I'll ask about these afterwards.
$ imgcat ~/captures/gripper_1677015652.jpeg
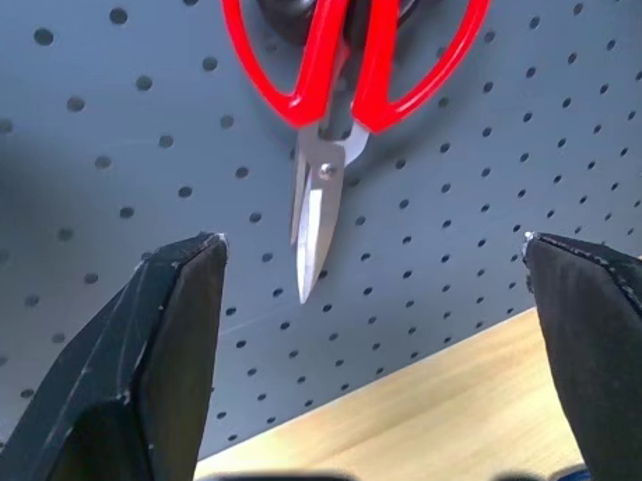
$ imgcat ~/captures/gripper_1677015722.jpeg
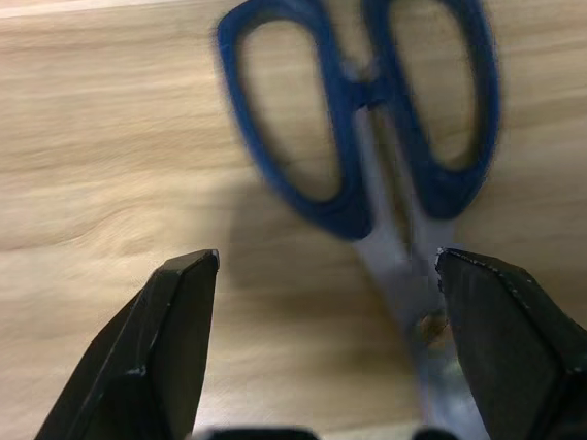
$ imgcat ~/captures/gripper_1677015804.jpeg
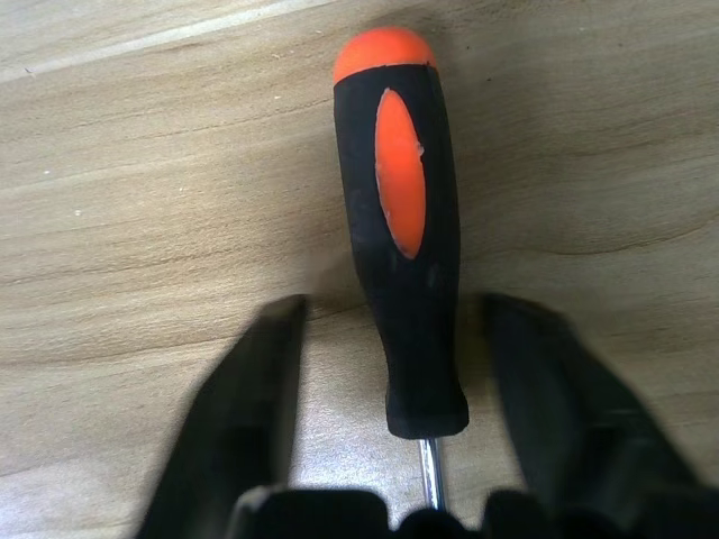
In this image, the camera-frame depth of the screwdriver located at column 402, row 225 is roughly 9 cm.
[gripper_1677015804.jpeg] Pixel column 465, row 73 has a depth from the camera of 11 cm.
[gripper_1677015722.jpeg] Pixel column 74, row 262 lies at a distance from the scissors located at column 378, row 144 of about 10 cm.
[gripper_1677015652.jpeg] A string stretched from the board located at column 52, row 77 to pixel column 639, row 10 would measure 26 cm.
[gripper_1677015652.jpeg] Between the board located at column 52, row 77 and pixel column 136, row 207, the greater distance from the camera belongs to pixel column 136, row 207.
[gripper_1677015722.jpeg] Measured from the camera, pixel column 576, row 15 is 13 cm away.
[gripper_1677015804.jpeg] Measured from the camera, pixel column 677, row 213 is 10 cm away.
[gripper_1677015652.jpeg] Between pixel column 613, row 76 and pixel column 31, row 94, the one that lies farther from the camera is pixel column 613, row 76.
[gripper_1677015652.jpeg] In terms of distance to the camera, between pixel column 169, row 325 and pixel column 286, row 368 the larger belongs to pixel column 286, row 368.
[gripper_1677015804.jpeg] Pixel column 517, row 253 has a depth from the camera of 11 cm.
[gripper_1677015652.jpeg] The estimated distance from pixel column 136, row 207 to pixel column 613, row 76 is 24 cm.
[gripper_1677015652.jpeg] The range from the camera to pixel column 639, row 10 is 25 cm.
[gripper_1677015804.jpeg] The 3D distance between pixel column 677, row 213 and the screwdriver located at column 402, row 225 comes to 7 cm.
